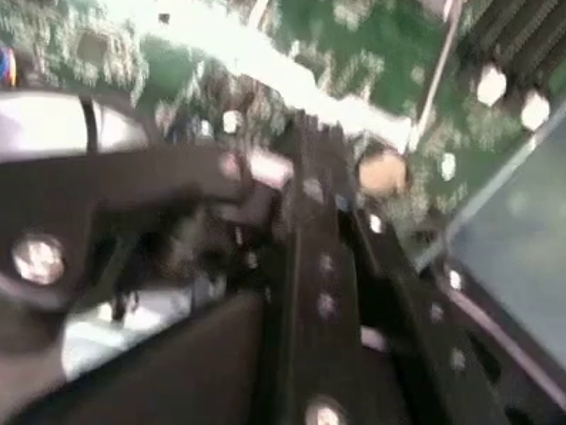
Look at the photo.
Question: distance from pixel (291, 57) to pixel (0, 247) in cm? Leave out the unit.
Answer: 15.6

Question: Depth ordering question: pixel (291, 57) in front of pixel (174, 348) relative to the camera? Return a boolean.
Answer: false

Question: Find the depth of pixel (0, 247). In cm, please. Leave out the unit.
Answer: 6.7

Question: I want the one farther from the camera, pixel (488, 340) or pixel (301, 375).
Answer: pixel (488, 340)

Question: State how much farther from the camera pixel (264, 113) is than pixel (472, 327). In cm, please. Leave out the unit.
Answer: 11.3

